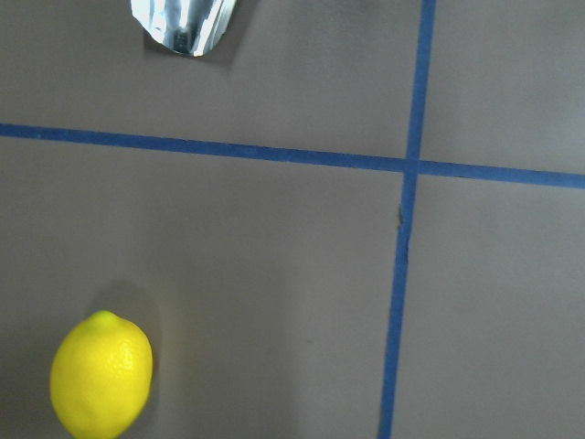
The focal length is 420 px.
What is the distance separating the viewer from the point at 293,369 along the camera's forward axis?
1.056ft

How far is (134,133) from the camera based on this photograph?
32.5 cm

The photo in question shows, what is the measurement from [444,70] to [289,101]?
11.5 cm

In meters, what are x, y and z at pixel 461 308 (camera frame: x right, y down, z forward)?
(0.124, 0.067, 0.312)

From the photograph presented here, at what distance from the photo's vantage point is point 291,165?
31.7 cm

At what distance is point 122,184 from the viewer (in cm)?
32.7

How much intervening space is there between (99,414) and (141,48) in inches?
10.29

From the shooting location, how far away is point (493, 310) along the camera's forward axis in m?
0.310

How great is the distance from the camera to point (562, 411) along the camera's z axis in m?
0.309

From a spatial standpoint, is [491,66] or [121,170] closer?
[491,66]

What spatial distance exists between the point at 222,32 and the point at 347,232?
0.566ft

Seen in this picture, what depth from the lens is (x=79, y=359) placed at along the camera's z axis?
0.897 feet

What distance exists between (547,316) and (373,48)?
0.234 metres

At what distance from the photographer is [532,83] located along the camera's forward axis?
0.303 m

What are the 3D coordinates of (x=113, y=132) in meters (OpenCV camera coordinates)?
(-0.139, -0.066, 0.326)

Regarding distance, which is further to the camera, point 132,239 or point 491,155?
point 132,239

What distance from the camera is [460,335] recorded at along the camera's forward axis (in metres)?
0.312

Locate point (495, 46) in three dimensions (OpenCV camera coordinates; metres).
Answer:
(0.146, -0.124, 0.304)

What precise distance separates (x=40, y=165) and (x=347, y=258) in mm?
250

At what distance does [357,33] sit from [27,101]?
26.0 cm
